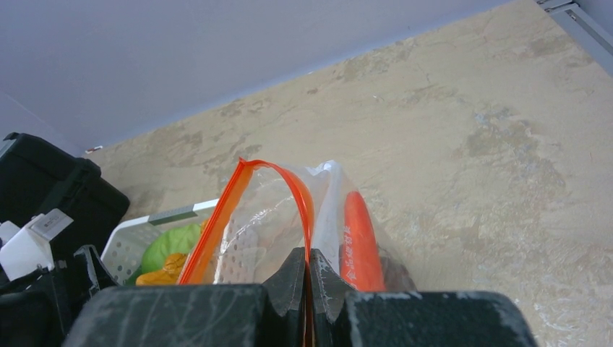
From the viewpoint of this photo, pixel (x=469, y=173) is 38cm away.
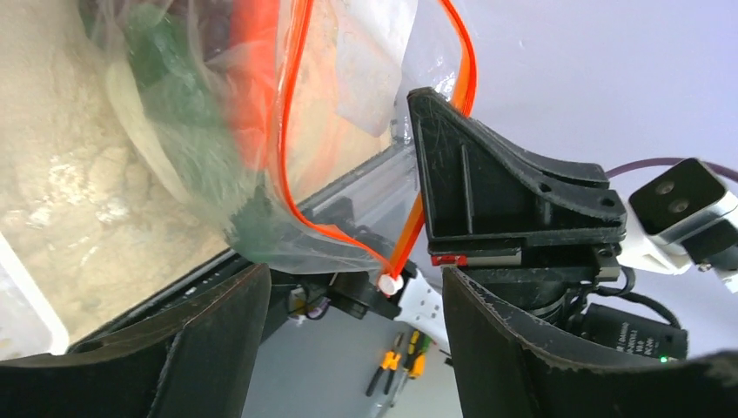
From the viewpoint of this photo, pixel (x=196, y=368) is 8cm away.
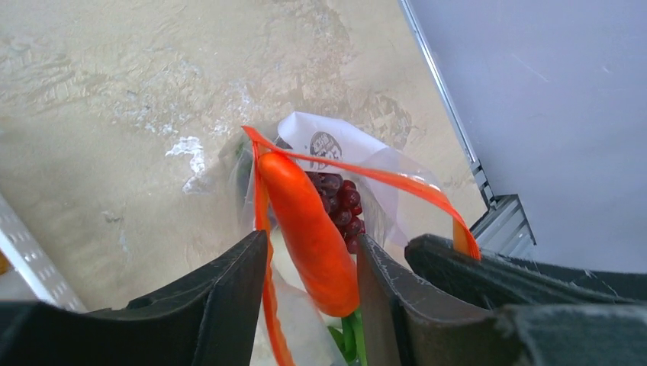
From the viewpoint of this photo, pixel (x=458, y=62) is 50cm away.
